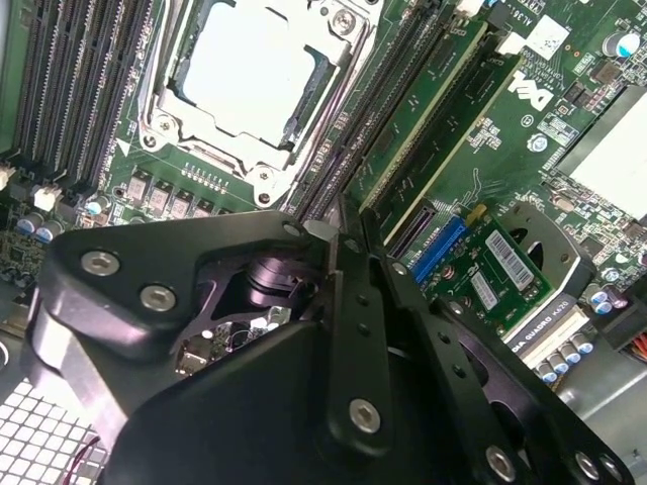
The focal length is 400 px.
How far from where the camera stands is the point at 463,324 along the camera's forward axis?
11.3 cm

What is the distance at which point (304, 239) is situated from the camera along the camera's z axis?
11.9 cm

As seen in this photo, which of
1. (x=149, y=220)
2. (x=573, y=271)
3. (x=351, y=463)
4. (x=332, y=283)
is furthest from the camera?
(x=149, y=220)

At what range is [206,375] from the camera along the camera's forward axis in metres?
0.07

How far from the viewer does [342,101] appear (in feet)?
0.54

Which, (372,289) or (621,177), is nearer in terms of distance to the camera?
(372,289)

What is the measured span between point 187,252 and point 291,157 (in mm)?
98

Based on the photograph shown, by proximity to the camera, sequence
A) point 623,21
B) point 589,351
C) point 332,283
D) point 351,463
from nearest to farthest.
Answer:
point 351,463, point 332,283, point 623,21, point 589,351

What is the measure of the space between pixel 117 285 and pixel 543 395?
9.7 centimetres

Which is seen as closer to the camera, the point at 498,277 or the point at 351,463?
the point at 351,463

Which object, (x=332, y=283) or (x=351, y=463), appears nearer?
(x=351, y=463)

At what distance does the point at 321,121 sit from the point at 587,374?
208 mm

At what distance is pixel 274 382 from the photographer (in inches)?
2.77

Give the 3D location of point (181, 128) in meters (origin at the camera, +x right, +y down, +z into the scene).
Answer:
(-0.060, -0.047, 0.170)

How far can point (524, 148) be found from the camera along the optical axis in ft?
0.57

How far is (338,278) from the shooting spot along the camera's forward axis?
0.332 ft

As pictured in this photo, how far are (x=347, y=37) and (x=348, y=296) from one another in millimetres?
106

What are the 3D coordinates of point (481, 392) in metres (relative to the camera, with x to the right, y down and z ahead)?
(0.033, 0.032, 0.083)

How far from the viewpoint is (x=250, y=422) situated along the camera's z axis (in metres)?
0.06

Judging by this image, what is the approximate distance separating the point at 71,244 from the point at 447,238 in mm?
158

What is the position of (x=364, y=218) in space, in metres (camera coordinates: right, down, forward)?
(0.017, -0.008, 0.159)

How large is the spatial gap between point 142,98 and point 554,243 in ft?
0.56

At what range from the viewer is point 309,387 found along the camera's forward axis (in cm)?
7.2
